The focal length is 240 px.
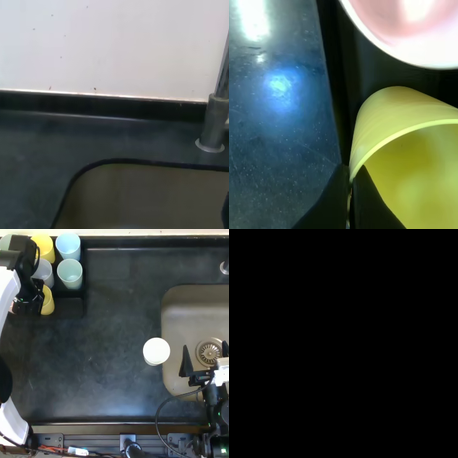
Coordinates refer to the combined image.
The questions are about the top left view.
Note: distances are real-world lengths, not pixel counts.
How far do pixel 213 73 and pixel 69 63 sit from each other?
0.978 ft

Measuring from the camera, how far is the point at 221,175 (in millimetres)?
360

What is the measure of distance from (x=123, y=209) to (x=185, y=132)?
0.216 meters

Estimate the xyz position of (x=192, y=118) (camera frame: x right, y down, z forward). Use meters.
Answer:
(0.163, 0.008, 0.496)

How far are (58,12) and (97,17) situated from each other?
3.09 inches

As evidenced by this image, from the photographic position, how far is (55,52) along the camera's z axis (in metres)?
0.498

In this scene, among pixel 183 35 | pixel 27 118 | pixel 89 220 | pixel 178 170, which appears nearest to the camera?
pixel 89 220

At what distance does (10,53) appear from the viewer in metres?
0.508

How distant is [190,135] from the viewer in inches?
17.64

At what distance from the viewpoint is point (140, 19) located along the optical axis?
1.492 ft

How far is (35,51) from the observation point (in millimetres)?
502

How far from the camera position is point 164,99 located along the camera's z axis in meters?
0.505

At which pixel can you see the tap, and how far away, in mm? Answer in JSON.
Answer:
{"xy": [228, 72], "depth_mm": 364}

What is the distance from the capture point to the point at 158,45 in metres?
0.470

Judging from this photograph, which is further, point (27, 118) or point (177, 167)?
point (27, 118)

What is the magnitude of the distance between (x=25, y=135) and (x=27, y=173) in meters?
0.116

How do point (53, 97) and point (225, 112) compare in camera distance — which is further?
point (53, 97)

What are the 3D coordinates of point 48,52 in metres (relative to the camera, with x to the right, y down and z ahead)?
(-0.139, -0.131, 0.499)
